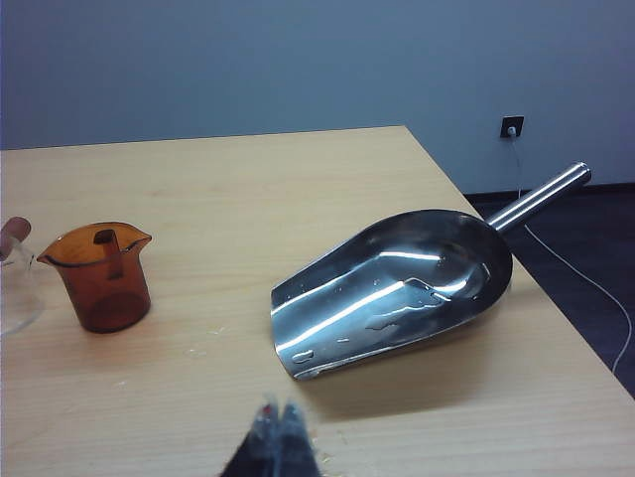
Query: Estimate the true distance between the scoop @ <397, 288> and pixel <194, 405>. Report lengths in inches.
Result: 6.1
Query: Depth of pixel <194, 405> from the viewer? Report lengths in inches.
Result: 10.6
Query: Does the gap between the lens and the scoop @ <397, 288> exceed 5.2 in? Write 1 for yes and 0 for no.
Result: 1
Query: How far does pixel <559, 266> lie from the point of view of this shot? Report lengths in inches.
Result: 66.0
